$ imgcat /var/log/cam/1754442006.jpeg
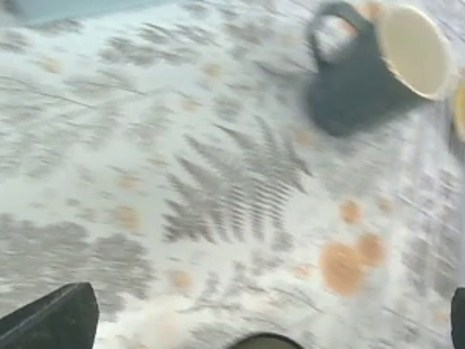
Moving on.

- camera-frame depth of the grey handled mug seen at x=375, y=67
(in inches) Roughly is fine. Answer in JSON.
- {"estimate_in": 18}
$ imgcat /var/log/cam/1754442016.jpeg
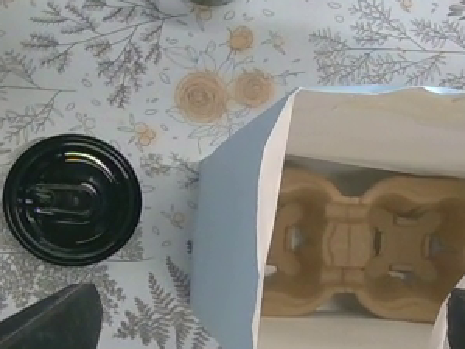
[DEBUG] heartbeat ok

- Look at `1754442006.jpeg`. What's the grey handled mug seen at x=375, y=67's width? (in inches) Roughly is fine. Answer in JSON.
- {"estimate_in": 5}
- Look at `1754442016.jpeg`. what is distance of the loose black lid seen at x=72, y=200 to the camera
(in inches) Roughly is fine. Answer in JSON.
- {"estimate_in": 17}
